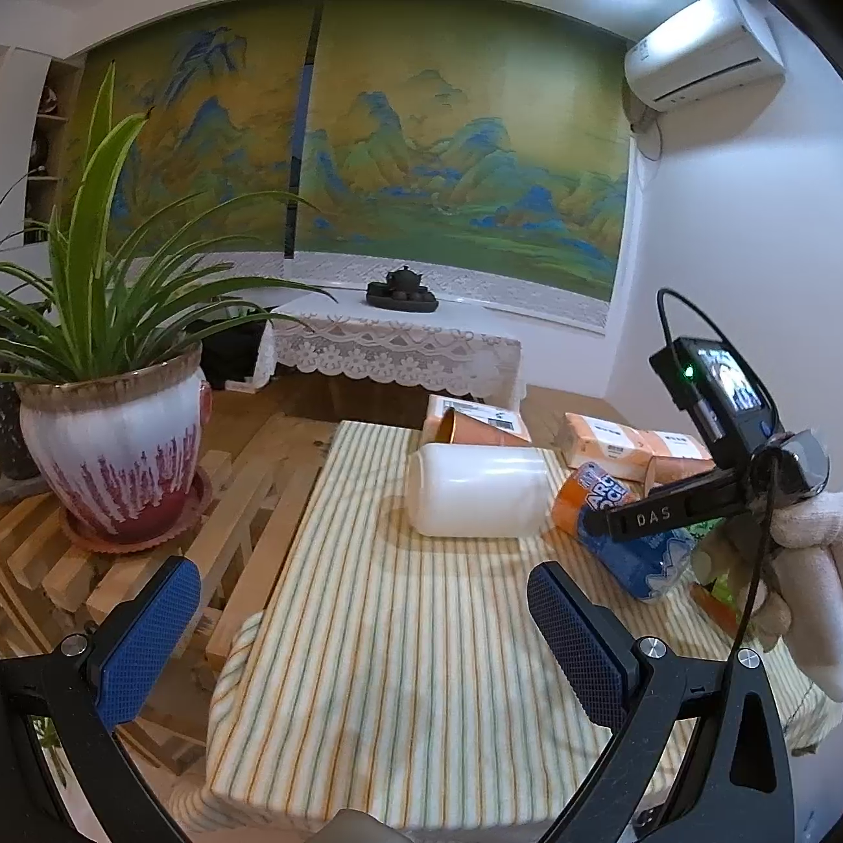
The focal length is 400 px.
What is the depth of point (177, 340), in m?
0.284
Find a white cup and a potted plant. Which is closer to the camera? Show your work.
White cup: pixel (461, 490), depth ~ 27.5 cm
Potted plant: pixel (108, 379), depth ~ 20.6 cm
Compare the depths: 20.6 < 27.5
Closer to the camera: potted plant
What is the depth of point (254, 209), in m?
1.548
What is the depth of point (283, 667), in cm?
19.6
